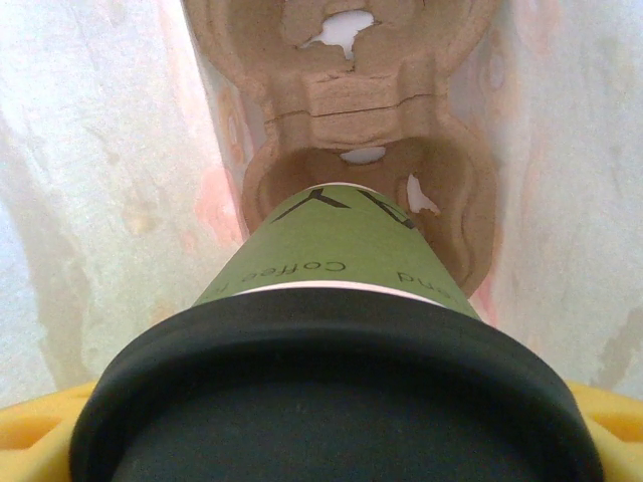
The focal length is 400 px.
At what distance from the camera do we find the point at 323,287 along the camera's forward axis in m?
0.067

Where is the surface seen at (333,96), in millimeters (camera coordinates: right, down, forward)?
(7, -63, 170)

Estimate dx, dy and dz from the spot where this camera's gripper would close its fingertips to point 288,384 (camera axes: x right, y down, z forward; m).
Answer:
(-0.006, -0.014, -0.034)

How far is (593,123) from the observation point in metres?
0.176

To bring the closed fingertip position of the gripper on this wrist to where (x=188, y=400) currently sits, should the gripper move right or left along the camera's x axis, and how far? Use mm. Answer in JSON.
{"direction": "left", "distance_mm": 21}

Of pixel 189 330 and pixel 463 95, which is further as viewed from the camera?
pixel 463 95

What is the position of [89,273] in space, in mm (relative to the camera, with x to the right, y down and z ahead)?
(-125, 17, 216)

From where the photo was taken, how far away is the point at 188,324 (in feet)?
0.205

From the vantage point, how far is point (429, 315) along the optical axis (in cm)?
5.9

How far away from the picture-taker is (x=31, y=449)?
0.060m

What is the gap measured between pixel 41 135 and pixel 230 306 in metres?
0.186

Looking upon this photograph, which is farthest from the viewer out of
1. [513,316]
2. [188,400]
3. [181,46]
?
[513,316]

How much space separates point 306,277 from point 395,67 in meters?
0.124

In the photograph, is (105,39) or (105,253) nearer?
(105,39)

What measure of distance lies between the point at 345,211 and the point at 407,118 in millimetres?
73

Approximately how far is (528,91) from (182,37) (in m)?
0.158

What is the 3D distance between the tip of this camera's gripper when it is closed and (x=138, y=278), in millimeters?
168

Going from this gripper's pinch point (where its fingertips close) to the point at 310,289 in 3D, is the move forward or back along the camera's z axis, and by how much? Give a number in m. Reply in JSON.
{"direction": "back", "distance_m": 0.027}

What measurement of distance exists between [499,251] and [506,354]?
0.155 metres

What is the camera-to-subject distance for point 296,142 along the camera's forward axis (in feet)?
0.597

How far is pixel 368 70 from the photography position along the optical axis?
167 millimetres

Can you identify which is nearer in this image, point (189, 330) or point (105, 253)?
point (189, 330)

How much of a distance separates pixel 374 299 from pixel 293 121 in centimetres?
13.3

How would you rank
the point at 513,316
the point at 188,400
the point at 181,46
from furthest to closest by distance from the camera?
the point at 513,316, the point at 181,46, the point at 188,400

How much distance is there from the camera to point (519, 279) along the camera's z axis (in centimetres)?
20.3

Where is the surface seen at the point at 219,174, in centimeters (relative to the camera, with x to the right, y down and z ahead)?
(-5.1, -3.5, 20.5)

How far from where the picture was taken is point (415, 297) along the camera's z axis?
7.0 cm
